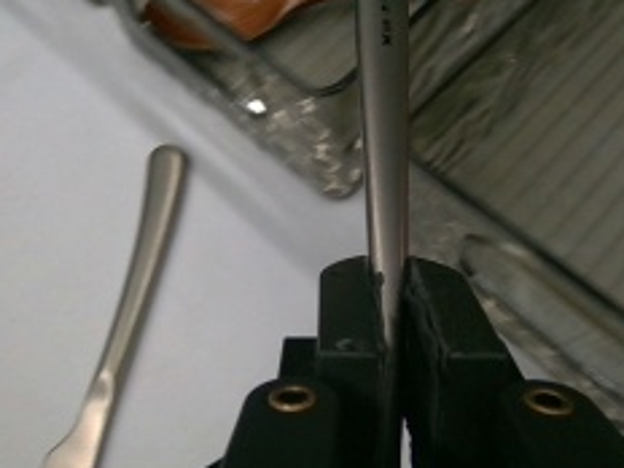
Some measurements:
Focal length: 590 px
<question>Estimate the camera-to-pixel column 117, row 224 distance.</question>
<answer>Its depth is about 0.262 metres.</answer>
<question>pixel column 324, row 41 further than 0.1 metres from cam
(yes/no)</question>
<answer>yes</answer>
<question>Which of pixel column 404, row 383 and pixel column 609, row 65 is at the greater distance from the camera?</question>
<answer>Pixel column 609, row 65 is farther.</answer>
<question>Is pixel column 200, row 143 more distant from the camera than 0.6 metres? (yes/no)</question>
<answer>no</answer>
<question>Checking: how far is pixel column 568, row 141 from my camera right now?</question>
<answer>Around 0.251 metres.</answer>
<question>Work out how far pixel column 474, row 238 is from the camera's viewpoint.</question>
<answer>Somewhere near 0.178 metres.</answer>
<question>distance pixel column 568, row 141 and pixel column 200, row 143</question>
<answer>Roughly 0.164 metres.</answer>
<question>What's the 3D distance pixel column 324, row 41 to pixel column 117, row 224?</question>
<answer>Just about 0.131 metres.</answer>
